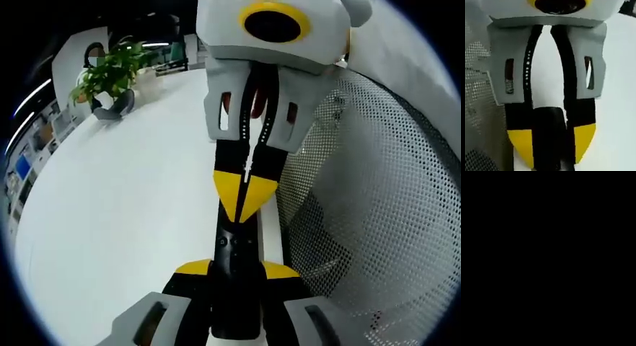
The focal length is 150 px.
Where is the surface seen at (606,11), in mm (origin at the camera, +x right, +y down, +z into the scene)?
(34, -49, 83)

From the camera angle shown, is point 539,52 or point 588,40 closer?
point 588,40

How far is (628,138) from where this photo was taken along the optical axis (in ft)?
0.542

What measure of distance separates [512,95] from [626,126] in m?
0.153

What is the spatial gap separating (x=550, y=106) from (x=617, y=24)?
0.497 m

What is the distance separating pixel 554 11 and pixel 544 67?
0.178m

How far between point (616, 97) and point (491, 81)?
0.596 feet

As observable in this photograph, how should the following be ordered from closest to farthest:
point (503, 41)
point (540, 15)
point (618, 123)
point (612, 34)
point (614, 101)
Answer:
1. point (540, 15)
2. point (503, 41)
3. point (618, 123)
4. point (614, 101)
5. point (612, 34)

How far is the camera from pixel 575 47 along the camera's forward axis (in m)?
0.122

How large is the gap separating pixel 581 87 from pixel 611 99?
11.0 cm

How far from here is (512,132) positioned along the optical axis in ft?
0.405

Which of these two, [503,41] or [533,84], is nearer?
[503,41]

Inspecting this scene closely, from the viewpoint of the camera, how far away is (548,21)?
10.7 centimetres

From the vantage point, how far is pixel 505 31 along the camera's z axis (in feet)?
0.370

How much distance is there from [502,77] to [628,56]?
1.016 feet

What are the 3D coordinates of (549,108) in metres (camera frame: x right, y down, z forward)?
(-0.001, 0.028, 0.176)

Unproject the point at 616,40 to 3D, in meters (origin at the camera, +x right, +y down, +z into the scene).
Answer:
(0.179, -0.135, 0.382)

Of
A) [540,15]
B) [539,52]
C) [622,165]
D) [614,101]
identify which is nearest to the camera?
[540,15]

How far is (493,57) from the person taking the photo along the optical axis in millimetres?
116

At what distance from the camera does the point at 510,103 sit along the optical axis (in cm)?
12.3

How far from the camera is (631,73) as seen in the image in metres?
0.271

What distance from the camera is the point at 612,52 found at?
326mm

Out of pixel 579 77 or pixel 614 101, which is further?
pixel 614 101
